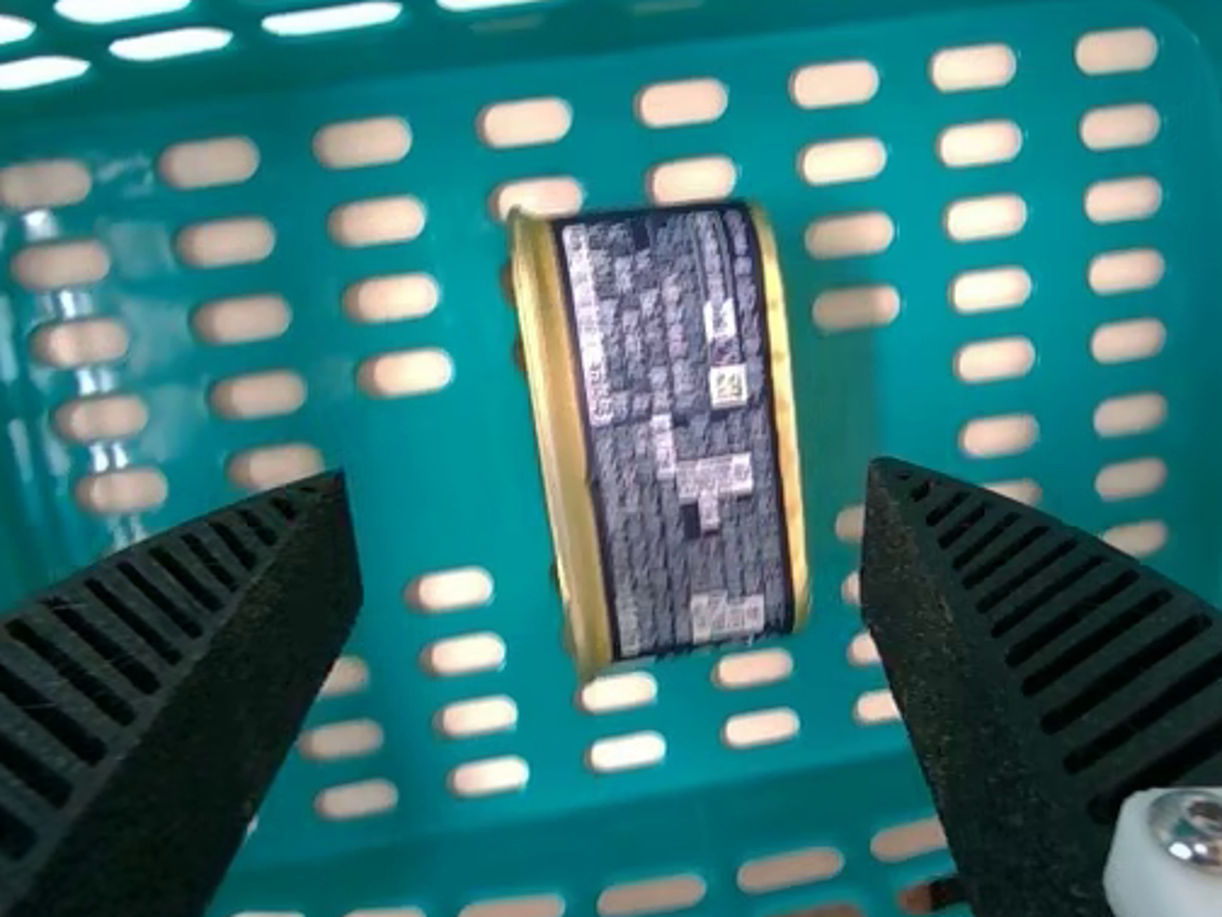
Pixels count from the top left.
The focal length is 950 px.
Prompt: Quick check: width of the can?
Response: 5.1 centimetres

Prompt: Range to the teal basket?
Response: 23.7 centimetres

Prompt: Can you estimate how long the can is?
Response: 8.9 centimetres

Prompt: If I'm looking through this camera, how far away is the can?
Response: 18.2 centimetres

